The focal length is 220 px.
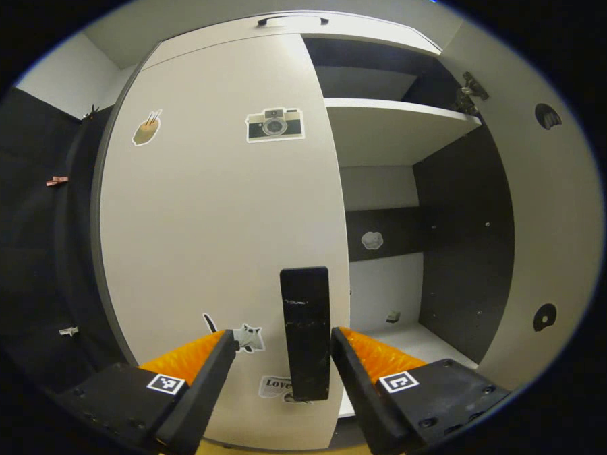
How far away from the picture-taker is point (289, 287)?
4.95 inches

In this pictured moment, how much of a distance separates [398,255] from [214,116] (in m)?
0.47

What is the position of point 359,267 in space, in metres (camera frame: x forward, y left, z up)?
(0.469, -0.127, -0.101)

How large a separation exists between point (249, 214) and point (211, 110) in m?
0.13

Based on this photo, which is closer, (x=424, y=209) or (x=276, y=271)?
(x=276, y=271)

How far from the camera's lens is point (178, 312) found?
0.16 metres

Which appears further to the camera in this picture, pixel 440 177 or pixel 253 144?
pixel 440 177

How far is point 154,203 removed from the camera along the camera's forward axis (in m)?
0.17

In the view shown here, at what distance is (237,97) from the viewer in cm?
17.1

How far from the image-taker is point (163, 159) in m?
0.17

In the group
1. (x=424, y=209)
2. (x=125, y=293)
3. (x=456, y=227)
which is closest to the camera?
(x=125, y=293)

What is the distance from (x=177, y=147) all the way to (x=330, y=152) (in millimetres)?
143

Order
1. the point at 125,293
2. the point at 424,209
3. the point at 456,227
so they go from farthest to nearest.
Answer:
the point at 424,209
the point at 456,227
the point at 125,293

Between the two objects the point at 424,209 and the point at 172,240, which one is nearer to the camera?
the point at 172,240

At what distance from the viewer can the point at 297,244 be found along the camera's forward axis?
0.17 meters

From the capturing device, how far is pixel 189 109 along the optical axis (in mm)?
170

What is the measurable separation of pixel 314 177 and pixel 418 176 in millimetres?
387

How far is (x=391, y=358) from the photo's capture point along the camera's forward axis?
9.1cm

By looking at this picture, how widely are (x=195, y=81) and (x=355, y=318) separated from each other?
0.59 metres

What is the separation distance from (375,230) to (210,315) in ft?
1.30

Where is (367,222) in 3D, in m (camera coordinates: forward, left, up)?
(0.466, -0.144, 0.012)

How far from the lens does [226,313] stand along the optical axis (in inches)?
6.45

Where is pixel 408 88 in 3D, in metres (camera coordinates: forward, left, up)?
(0.335, -0.240, 0.340)
